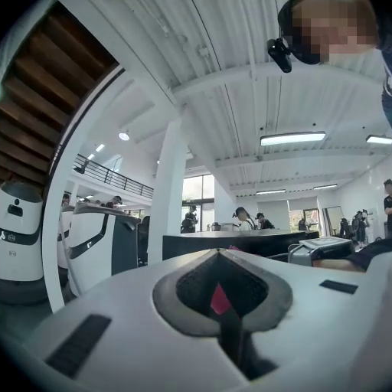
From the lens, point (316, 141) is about 154 cm away.
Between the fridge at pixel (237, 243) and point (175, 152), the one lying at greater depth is point (175, 152).
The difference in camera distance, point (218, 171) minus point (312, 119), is 196 cm.
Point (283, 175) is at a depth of 324 cm.
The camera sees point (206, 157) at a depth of 231 cm.
